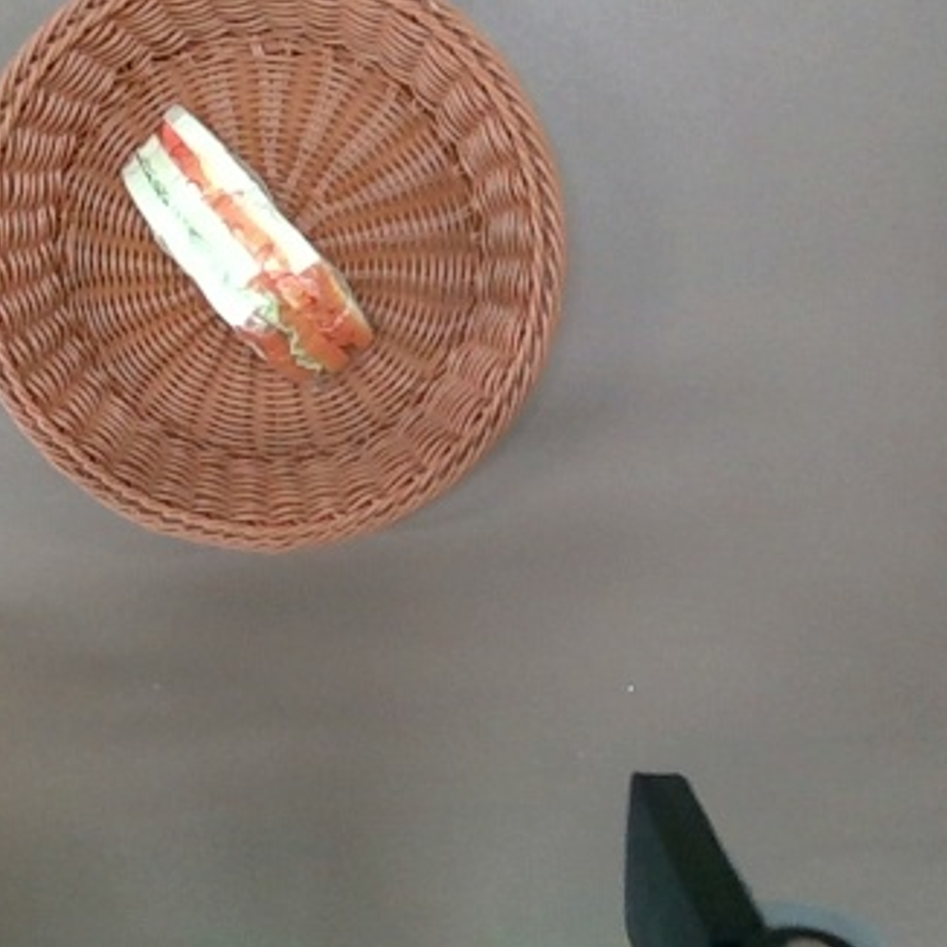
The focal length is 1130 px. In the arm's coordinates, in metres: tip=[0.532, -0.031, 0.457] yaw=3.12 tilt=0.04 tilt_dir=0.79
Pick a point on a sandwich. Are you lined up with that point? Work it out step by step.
Sandwich: at (239, 242)
Going straight down, the gripper lands at: (383, 366)
Offset right in the picture ≈ -0.059 m
Offset up in the picture ≈ 0.069 m
Picture right, in the arm's axes = (cos(yaw), sin(yaw)) = (cos(3.12), sin(3.12)) = (-1.000, 0.022)
Picture up, in the arm's axes = (-sin(yaw), cos(yaw)) = (-0.022, -1.000)
Move = offset right × picture right + offset up × picture up = -0.059 × (-1.000, 0.022) + 0.069 × (-0.022, -1.000) = (0.057, -0.070) m
Goal = tip + move = (0.532, -0.031) + (0.057, -0.070) = (0.589, -0.101) m
Distance to move = √(0.057² + (-0.070)²) = 0.090 m
Lined up (within 0.02 m)? 0.090 ≥ 0.02, so no
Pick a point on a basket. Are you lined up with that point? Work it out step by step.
Basket: at (94, 419)
Going straight down, the gripper lands at: (383, 366)
Offset right in the picture ≈ -0.151 m
Offset up in the picture ≈ -0.023 m
Picture right, in the arm's axes = (cos(yaw), sin(yaw)) = (cos(3.12), sin(3.12)) = (-1.000, 0.022)
Picture up, in the arm's axes = (-sin(yaw), cos(yaw)) = (-0.022, -1.000)
Move = offset right × picture right + offset up × picture up = -0.151 × (-1.000, 0.022) + (-0.023) × (-0.022, -1.000) = (0.152, 0.020) m
Goal = tip + move = (0.532, -0.031) + (0.152, 0.020) = (0.684, -0.011) m
Distance to move = √(0.152² + 0.020²) = 0.153 m
Lined up (within 0.02 m)? 0.153 ≥ 0.02, so no
